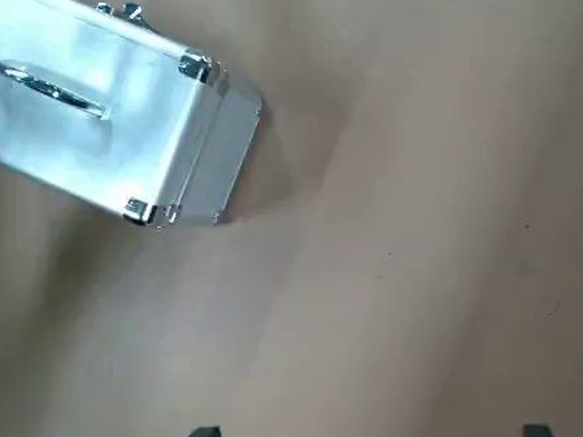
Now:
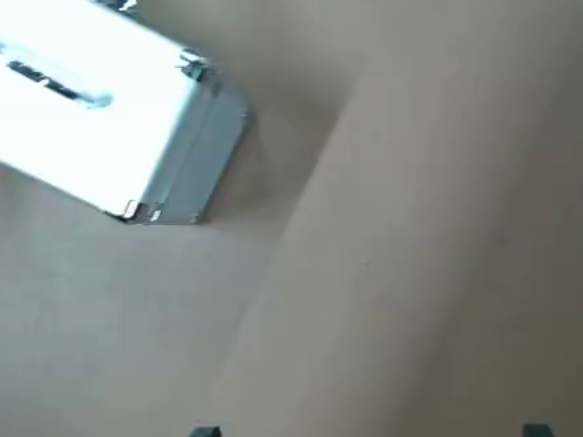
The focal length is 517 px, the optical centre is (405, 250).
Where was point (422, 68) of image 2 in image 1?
[434, 50]
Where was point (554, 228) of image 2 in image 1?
[582, 207]
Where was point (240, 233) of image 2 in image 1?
[261, 232]
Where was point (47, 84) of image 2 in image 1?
[58, 96]
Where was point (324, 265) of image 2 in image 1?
[346, 259]
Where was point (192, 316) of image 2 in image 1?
[219, 317]
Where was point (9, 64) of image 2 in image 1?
[23, 80]
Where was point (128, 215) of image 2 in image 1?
[144, 218]
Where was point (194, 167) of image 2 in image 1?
[208, 168]
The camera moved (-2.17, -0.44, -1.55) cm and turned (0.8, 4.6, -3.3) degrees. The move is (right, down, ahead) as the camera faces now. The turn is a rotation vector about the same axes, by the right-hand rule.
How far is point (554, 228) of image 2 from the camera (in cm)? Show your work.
Same point in image 1: (582, 207)
Lens distortion: small
With the camera's turn undone = (582, 207) rotated by (-0.8, -4.6, 3.3) degrees = (539, 224)
Shift in x = 539 − 554 = -15 px
Pixels from centre = 539 − 405 = 134 px
Depth = (focal length × move right − pixels from centre × move ahead) / shift = (517 × (-2.17) − 134 × (-1.55)) / (-15) = (-1121.89 − (-207.7)) / (-15) = -914.19 / (-15) = 60.9 cm
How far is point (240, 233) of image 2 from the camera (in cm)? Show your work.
Same point in image 1: (261, 232)
Lens distortion: small
With the camera's turn undone = (261, 232) rotated by (-0.8, -4.6, 3.3) degrees = (216, 229)
Shift in x = 216 − 240 = -24 px
Pixels from centre = 216 − 405 = -189 px
Depth = (focal length × move right − pixels from centre × move ahead) / shift = (517 × (-2.17) − (-189) × (-1.55)) / (-24) = (-1121.89 − 292.95) / (-24) = -1414.84 / (-24) = 59.0 cm
